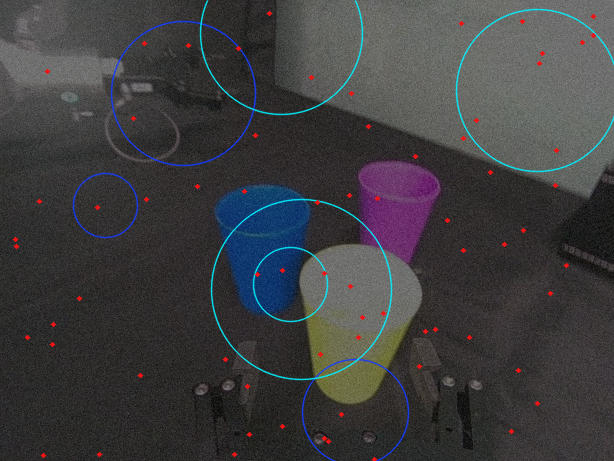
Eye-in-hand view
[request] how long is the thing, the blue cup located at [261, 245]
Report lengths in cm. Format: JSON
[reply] {"value_cm": 9.3}
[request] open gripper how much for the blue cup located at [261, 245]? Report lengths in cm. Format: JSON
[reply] {"value_cm": 5.5}
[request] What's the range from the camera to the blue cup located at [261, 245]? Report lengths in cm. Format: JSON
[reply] {"value_cm": 23.7}
